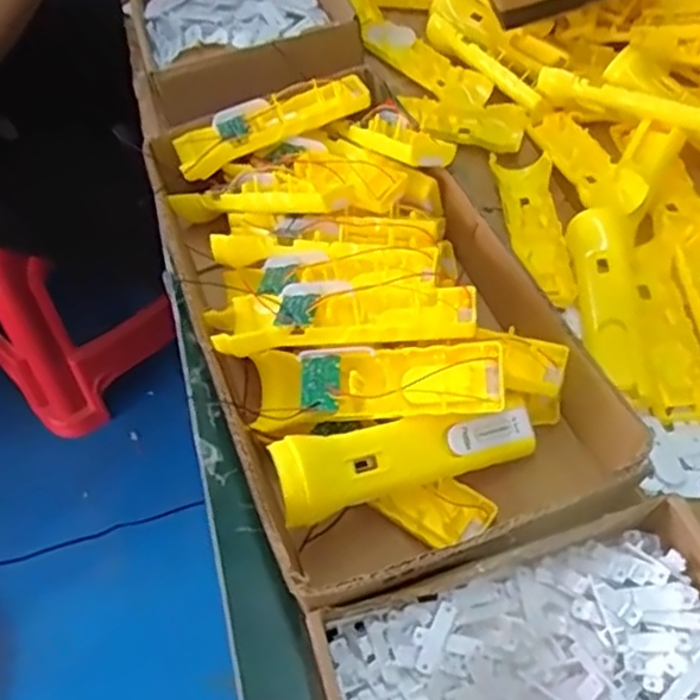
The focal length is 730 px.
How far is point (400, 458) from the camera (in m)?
0.42
